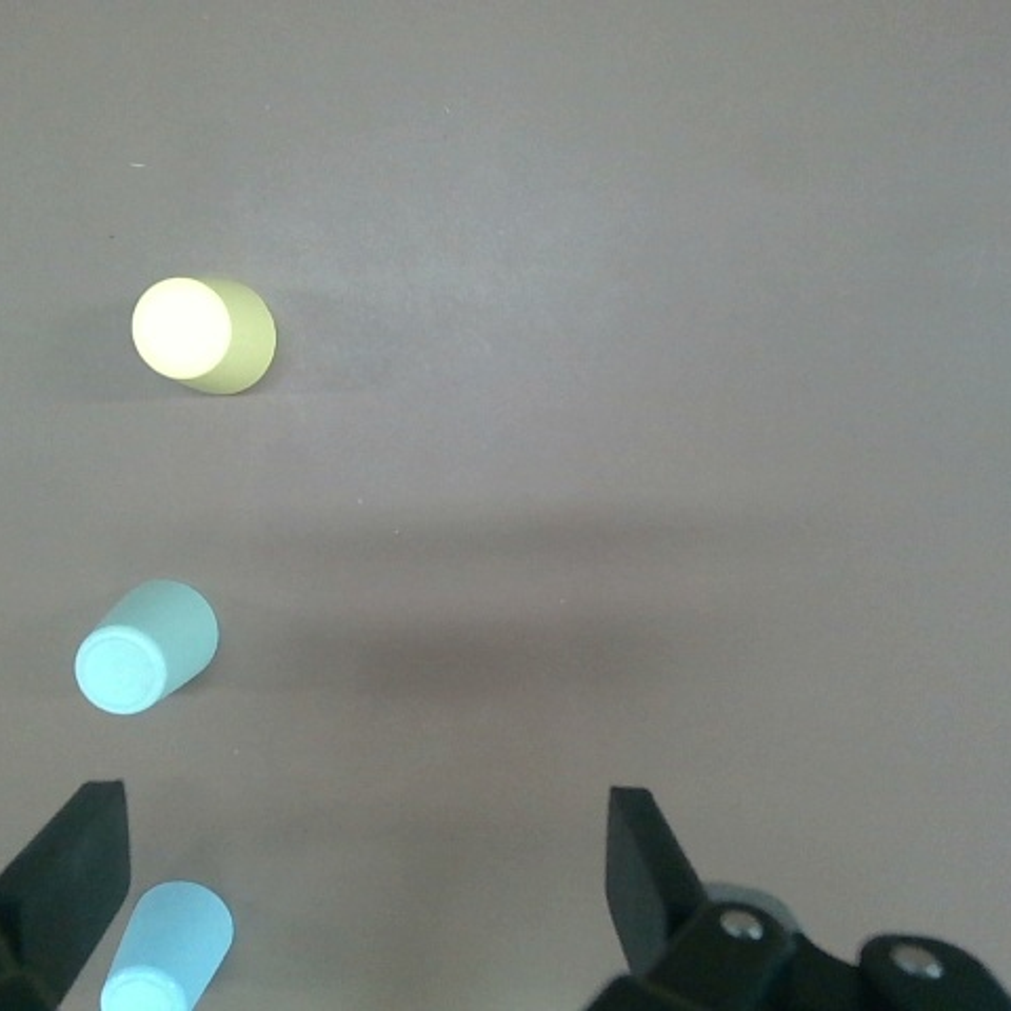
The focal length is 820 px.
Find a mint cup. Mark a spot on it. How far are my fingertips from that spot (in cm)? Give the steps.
Where the fingertips would meet: at (377, 805), depth ~ 16.4 cm
Mint cup: at (156, 641), depth ~ 48.6 cm
Forward = object depth - fingertip depth = 48.6 - 16.4 = 32.2 cm
Right of the fingertips ~ -15.3 cm
Down from the fingertips ~ 2.0 cm
Total distance = sqrt(forward**2 + right**2 + down**2) = sqrt(32.2**2 + (-15.3)**2 + 2.0**2) = 35.7 cm
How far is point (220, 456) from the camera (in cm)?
54.9
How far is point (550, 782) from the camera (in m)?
0.577
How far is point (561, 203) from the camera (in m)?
0.521
